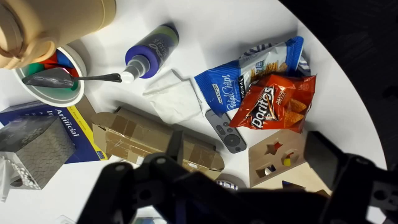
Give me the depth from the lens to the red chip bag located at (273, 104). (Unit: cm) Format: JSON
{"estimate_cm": 40.8}

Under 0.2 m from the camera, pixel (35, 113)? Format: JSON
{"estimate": false}

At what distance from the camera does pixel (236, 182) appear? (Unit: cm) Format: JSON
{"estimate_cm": 63.7}

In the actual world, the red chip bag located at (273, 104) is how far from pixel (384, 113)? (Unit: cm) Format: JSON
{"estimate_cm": 124.5}

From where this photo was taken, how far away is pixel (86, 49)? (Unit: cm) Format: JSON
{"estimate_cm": 48.1}

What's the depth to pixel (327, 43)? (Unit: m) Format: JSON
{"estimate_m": 1.122}

